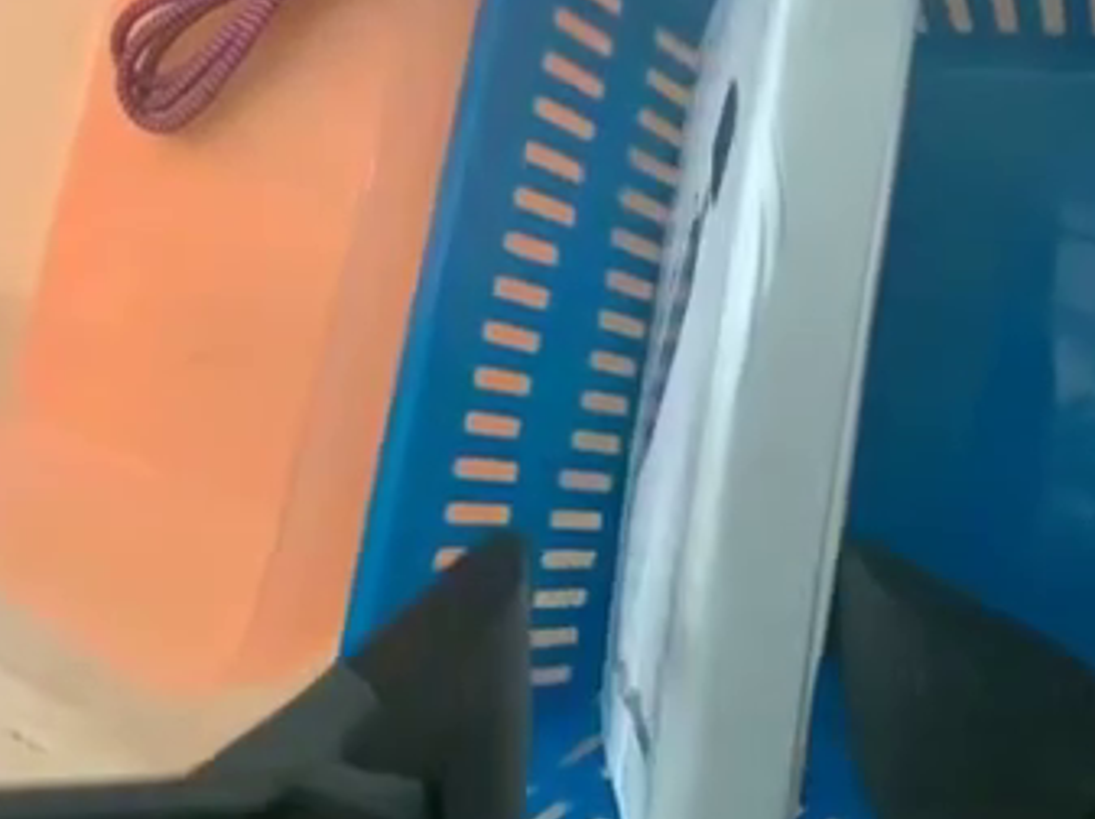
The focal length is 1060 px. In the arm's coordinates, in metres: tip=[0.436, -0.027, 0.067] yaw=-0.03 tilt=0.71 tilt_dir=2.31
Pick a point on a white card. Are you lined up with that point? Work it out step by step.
White card: at (768, 342)
Spot straight below the gripper: (731, 589)
Offset right in the image ≈ 0.012 m
Offset up in the image ≈ 0.021 m
Image right, in the arm's axes = (cos(yaw), sin(yaw)) = (cos(-0.03), sin(-0.03)) = (1.000, -0.030)
Image up, in the arm's axes = (-sin(yaw), cos(yaw)) = (0.030, 1.000)
Move = offset right × image right + offset up × image up = 0.012 × (1.000, -0.030) + 0.021 × (0.030, 1.000) = (0.013, 0.021) m
New position = tip + move = (0.436, -0.027) + (0.013, 0.021) = (0.449, -0.006) m
Length of the move = √(0.013² + 0.021²) = 0.025 m
Lined up (within 0.02 m)? 0.025 ≥ 0.02, so no
